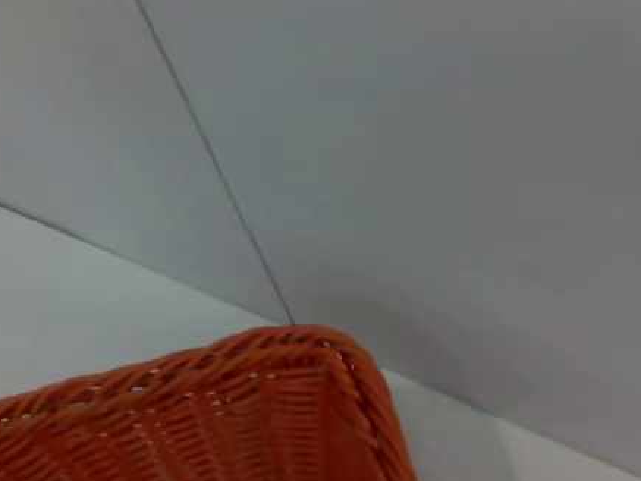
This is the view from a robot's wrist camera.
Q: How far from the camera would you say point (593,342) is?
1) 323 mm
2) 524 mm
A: 1) 323 mm
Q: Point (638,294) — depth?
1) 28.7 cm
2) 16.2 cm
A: 1) 28.7 cm
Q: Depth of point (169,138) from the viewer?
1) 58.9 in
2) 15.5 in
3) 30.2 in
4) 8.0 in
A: 2) 15.5 in
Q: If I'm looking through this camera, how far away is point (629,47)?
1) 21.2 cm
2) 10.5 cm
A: 1) 21.2 cm
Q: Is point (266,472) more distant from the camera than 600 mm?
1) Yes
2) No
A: 2) No
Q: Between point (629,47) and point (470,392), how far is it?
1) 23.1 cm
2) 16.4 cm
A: 1) 23.1 cm
